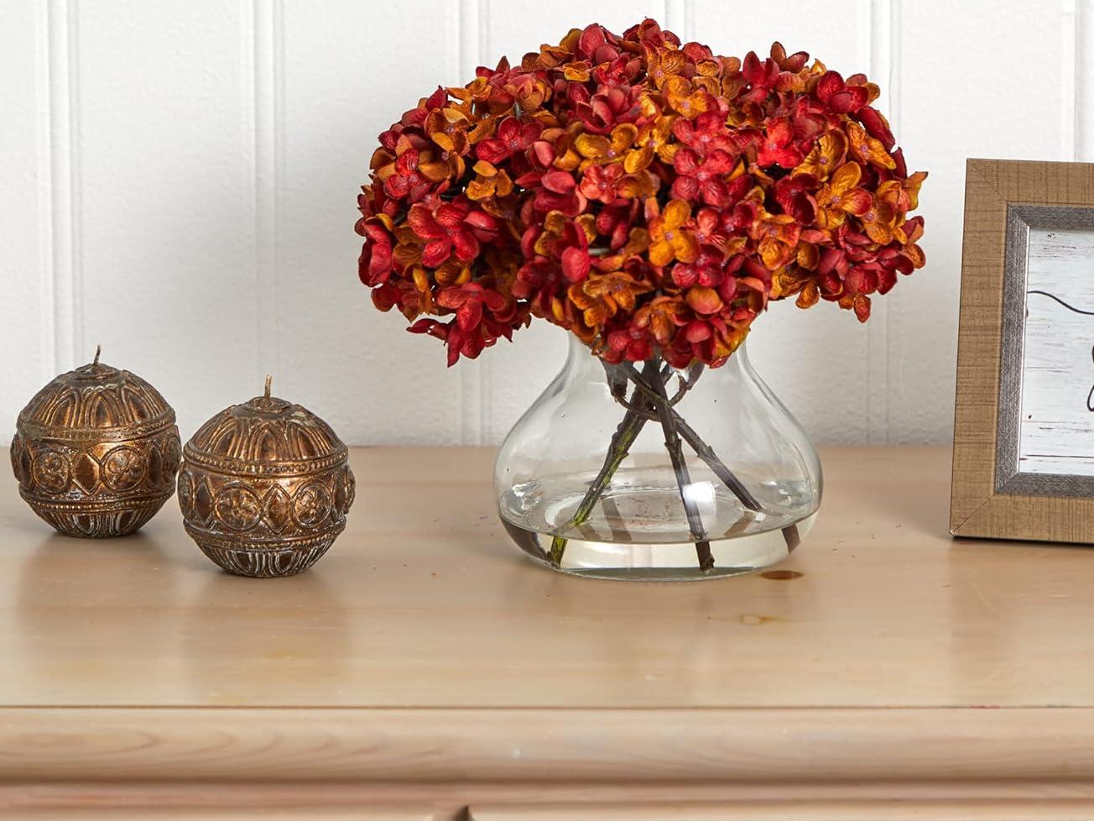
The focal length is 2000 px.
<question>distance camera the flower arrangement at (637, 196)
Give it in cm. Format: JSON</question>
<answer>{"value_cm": 79.1}</answer>
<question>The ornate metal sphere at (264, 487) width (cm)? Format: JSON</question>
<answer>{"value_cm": 7.3}</answer>
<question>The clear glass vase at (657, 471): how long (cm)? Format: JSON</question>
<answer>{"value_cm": 14.1}</answer>
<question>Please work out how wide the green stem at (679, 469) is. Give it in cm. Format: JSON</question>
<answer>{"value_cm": 0.5}</answer>
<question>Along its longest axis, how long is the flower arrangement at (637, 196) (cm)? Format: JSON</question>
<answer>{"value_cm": 23.1}</answer>
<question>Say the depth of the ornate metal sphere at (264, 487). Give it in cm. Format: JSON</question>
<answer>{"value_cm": 82.4}</answer>
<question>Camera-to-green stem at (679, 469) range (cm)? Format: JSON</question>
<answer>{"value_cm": 85.7}</answer>
